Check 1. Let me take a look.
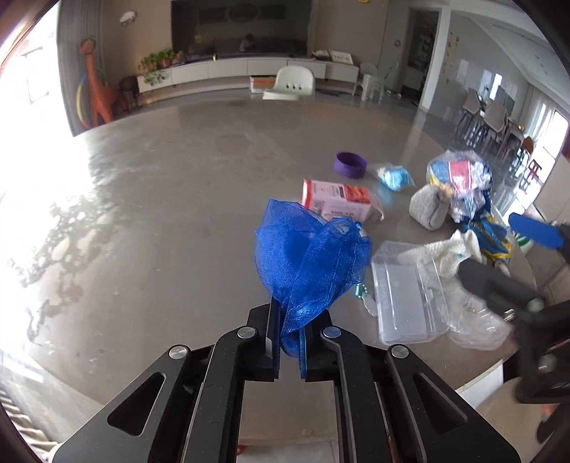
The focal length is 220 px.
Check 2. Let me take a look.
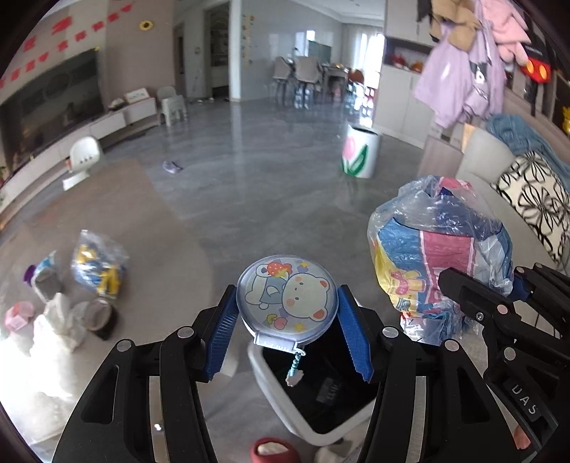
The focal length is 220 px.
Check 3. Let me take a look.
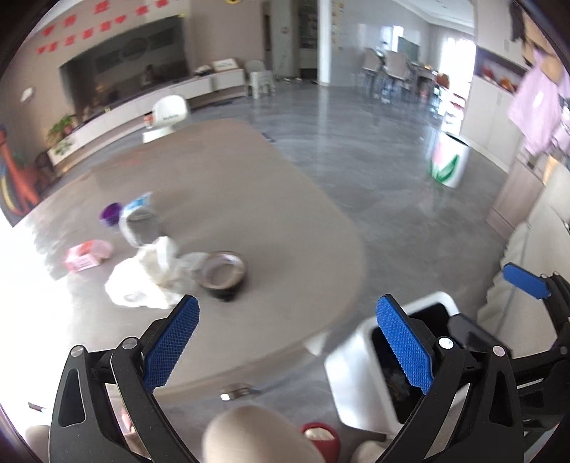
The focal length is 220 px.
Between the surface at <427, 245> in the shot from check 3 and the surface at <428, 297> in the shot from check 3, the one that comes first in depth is the surface at <428, 297> in the shot from check 3.
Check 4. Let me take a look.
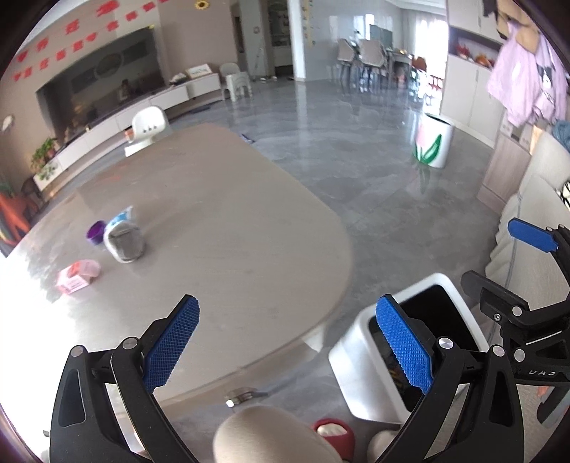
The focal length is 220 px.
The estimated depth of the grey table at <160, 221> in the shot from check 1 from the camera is 211mm.
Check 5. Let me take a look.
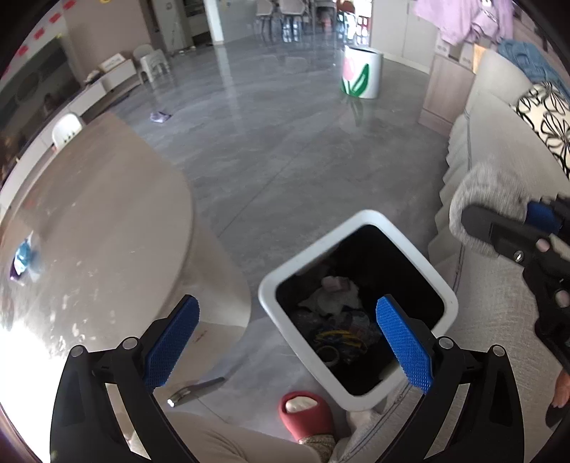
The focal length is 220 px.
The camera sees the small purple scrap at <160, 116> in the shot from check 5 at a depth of 1078mm.
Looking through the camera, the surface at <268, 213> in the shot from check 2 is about 984mm away.
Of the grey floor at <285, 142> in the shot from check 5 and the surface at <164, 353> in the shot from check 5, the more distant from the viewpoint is the grey floor at <285, 142> in the shot from check 5.
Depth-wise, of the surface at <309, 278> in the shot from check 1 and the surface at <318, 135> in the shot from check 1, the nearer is the surface at <309, 278> in the shot from check 1.
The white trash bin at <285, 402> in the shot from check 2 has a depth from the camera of 244mm.
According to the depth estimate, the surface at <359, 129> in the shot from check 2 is 1173mm from the camera.
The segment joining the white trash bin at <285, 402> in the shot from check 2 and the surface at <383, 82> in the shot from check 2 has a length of 2606mm.
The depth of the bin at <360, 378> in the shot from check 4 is 314mm.
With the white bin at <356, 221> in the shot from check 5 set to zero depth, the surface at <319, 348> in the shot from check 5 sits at 70mm.
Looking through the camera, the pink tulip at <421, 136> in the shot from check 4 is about 1007mm away.
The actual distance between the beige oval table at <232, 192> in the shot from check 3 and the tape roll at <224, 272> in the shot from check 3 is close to 146mm.
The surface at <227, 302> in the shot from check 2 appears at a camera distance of 94mm.
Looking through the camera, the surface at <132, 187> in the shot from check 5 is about 182mm away.
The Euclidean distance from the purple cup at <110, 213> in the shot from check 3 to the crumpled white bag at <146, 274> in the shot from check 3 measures 206mm.
